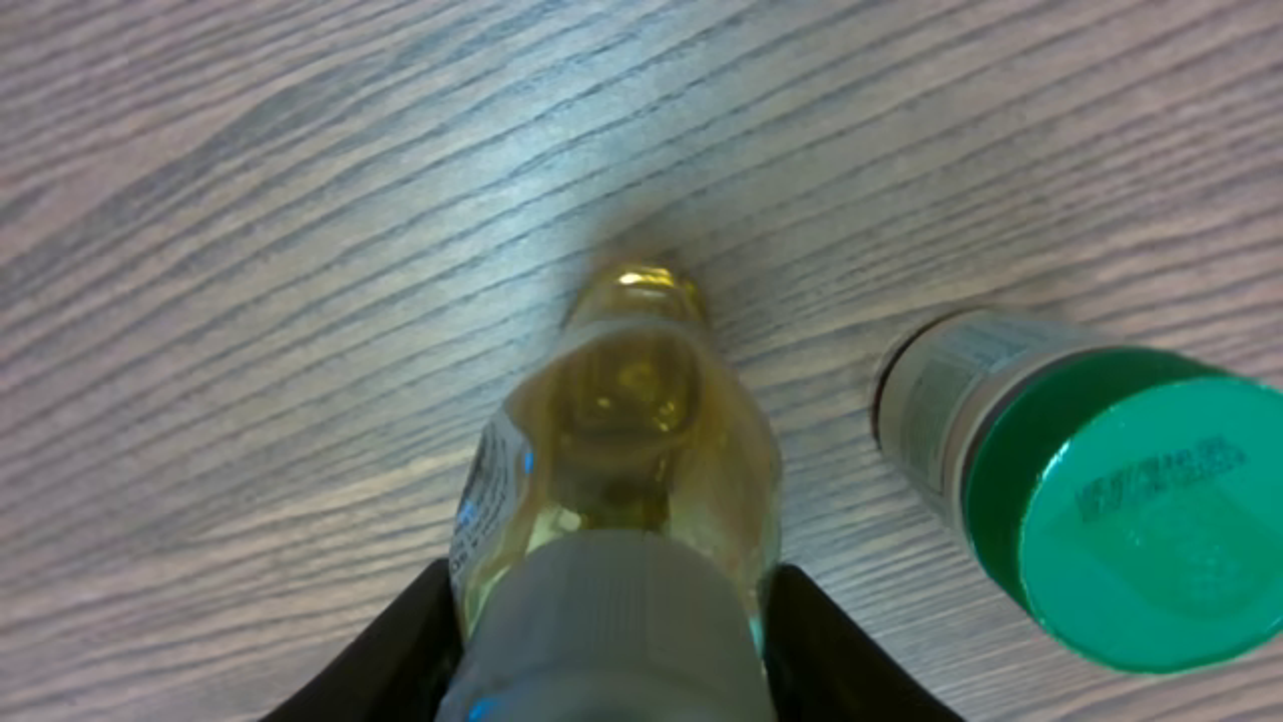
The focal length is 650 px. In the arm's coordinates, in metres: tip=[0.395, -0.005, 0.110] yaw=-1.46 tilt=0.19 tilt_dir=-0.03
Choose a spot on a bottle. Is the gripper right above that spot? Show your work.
Bottle: at (626, 600)
Spot straight below the gripper: (627, 382)
Gap right in the image ≈ -0.001 m
Gap up in the image ≈ 0.015 m, ignoring height (the point only appears below the landing spot because of the viewpoint)
Image right, in the arm's axes = (cos(yaw), sin(yaw)) = (cos(-1.46), sin(-1.46)) = (0.111, -0.994)
Image up, in the arm's axes = (-sin(yaw), cos(yaw)) = (0.994, 0.111)
Move = gap right × image right + gap up × image up = -0.001 × (0.111, -0.994) + 0.015 × (0.994, 0.111) = (0.015, 0.003) m
New position = tip + move = (0.395, -0.005) + (0.015, 0.003) = (0.410, -0.002) m
Distance to move = √(0.015² + 0.003²) = 0.015 m
Lined up (within 0.02 m)? 0.015 < 0.02, so yes
